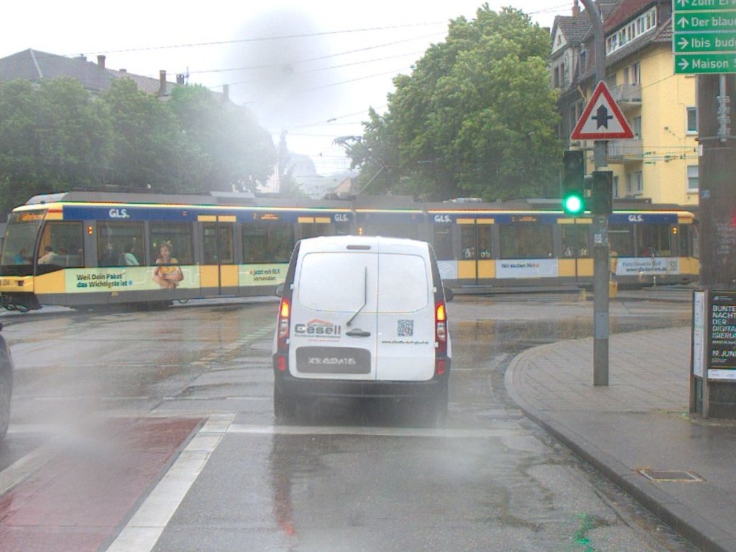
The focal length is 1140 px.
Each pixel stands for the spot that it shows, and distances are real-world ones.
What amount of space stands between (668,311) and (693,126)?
1837 millimetres

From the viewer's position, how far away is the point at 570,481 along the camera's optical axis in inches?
320

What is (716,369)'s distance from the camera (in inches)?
458

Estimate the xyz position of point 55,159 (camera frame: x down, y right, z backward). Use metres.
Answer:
(-7.46, -21.04, -76.46)

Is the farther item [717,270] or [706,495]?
[717,270]

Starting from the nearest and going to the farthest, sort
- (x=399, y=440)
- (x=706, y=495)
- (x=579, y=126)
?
(x=706, y=495) < (x=399, y=440) < (x=579, y=126)

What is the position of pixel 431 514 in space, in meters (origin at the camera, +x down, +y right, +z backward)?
(2.09, 0.58, -10.52)

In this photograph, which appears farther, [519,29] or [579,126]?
[579,126]

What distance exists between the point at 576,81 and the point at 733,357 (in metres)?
3.17

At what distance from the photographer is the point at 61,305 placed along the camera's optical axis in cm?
3131

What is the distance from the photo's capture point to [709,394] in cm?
1161

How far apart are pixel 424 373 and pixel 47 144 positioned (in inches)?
2744

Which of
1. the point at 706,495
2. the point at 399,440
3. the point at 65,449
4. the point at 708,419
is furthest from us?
the point at 708,419

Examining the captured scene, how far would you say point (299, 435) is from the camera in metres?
10.6

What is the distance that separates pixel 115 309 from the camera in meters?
32.6

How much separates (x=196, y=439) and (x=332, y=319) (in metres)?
1.67

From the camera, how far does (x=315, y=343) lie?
1072 centimetres

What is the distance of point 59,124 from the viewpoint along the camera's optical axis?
250 ft

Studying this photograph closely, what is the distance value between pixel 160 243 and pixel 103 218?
2010 mm

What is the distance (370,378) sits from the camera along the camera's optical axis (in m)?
10.7

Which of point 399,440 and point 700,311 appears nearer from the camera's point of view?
point 399,440

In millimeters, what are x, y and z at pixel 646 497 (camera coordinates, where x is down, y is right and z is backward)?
(1412, 1868, -7649)

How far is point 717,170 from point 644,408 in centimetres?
249
